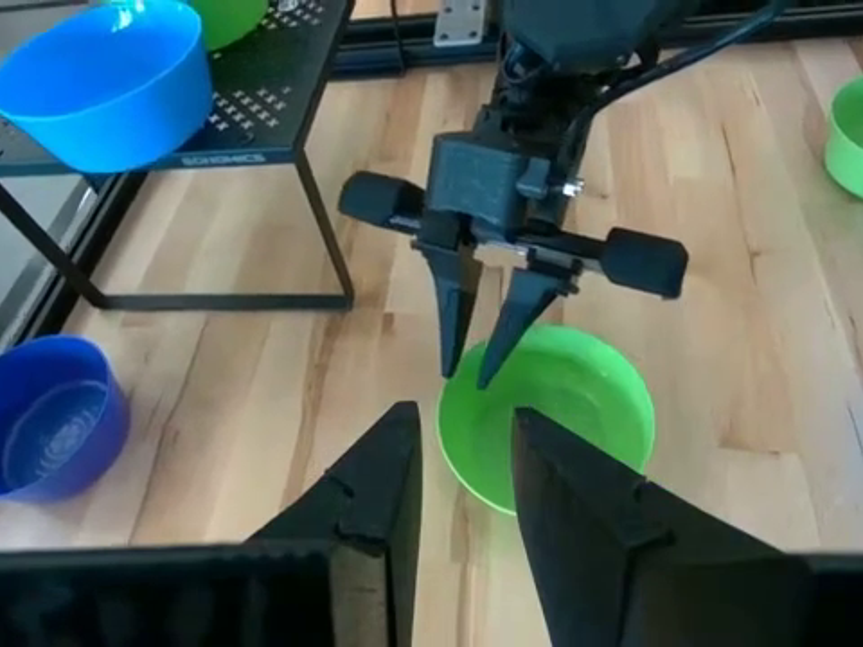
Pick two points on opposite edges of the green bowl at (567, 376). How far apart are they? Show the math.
True span ≈ 12.4 cm
Opposite edges: (443, 446), (643, 381)
Span in pixels = √((643 - 443)² + (446 - 381)²) = 210 px
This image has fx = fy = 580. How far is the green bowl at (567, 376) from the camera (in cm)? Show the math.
Depth = focal length · true span / span in pixels = 580 · 12.4 / 210 = 34.2 cm
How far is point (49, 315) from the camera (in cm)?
47.0
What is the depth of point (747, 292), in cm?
40.1
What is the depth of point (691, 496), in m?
0.330
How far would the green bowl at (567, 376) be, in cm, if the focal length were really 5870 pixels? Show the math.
Depth = focal length · true span / span in pixels = 5870 · 12.4 / 210 = 346.6 cm
